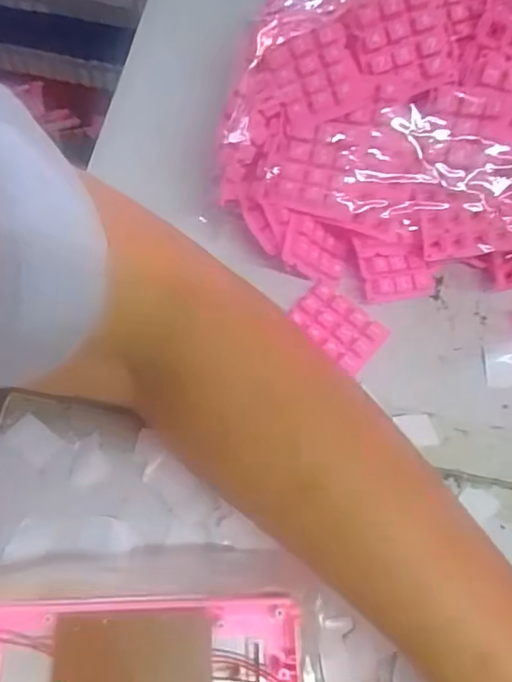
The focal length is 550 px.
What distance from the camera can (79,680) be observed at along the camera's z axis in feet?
0.805

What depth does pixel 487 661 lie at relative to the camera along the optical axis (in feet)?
0.638

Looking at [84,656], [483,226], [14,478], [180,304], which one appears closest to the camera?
[180,304]

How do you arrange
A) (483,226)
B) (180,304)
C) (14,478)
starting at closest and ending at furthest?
1. (180,304)
2. (14,478)
3. (483,226)

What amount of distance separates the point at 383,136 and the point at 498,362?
0.162 metres

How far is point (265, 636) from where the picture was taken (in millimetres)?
265

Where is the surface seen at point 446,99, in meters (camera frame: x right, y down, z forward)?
(0.112, -0.143, 0.328)

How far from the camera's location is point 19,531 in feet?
0.990

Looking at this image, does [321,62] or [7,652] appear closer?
[7,652]

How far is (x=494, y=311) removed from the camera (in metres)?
0.379

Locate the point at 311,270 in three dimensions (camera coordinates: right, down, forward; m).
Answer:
(0.036, -0.046, 0.359)

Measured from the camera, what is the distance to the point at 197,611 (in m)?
0.261

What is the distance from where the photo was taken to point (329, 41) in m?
0.331

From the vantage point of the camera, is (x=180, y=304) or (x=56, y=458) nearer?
(x=180, y=304)

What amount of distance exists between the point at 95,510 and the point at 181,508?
4.9 cm

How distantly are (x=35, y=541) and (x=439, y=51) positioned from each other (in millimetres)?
367

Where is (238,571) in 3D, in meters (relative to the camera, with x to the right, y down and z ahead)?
(-0.009, 0.120, 0.282)

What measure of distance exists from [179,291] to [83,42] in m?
1.043

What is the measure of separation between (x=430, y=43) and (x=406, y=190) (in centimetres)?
8.6

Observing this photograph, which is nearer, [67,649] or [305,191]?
[67,649]

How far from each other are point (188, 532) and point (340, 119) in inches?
10.18

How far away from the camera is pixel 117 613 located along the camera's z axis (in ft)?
0.841

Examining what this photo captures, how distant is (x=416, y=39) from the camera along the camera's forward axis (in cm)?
33.3
